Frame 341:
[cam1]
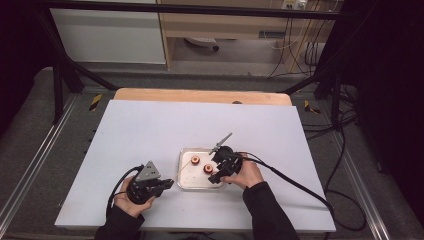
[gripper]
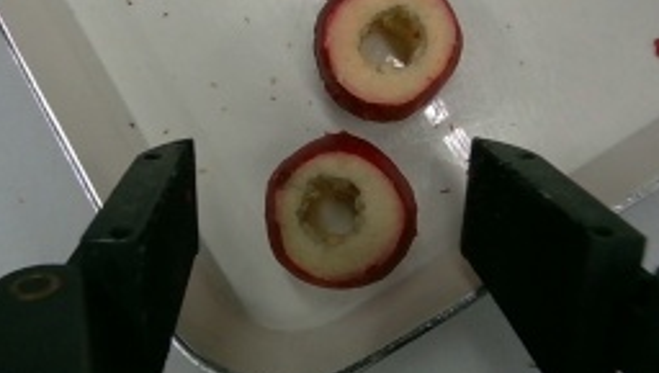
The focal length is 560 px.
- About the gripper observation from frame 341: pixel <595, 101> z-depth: 12.5 cm
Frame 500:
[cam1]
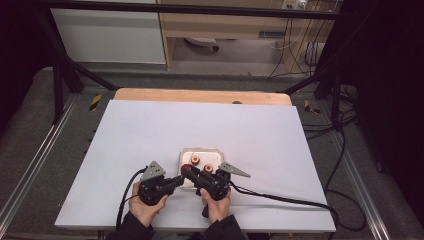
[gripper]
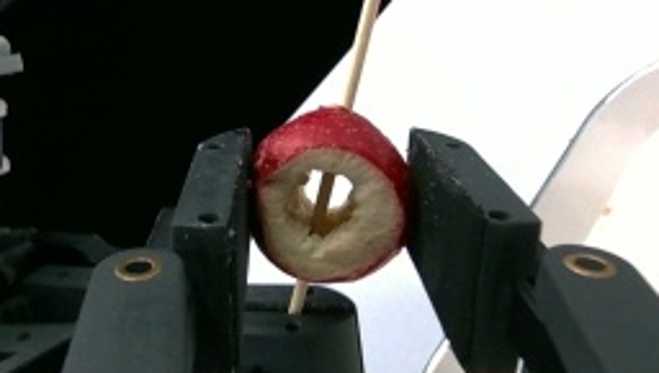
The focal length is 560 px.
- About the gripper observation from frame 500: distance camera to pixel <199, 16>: 128.2 cm
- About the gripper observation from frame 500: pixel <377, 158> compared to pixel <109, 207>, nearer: pixel <377, 158>
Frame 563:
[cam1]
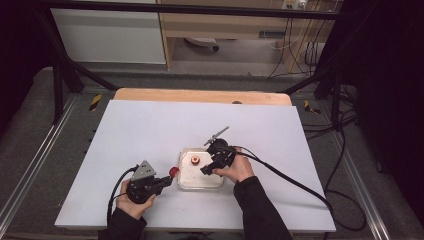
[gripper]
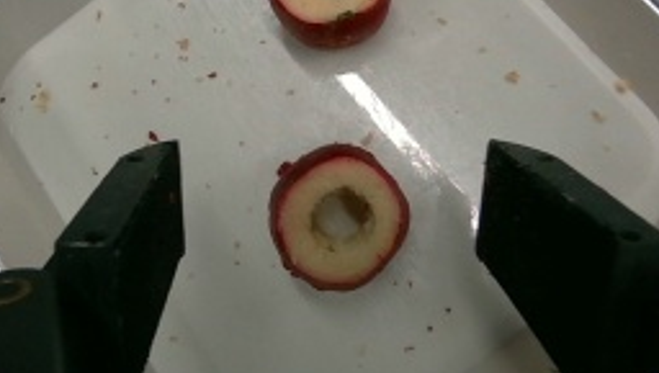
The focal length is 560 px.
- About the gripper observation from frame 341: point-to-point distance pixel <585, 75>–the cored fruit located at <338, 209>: 6.2 cm
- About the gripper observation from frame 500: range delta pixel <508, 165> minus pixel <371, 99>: -17.3 cm
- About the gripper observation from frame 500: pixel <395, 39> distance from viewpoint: 47.1 cm
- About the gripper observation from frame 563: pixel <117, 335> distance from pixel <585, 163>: 10.9 cm
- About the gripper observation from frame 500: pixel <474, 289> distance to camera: 7.6 cm
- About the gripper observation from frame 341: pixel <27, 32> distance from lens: 12.6 cm
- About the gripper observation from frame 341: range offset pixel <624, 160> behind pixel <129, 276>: 5.1 cm
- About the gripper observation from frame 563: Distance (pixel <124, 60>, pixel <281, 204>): 6.5 cm
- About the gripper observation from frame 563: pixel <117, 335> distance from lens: 6.7 cm
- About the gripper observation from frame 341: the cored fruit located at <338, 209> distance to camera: 11.4 cm
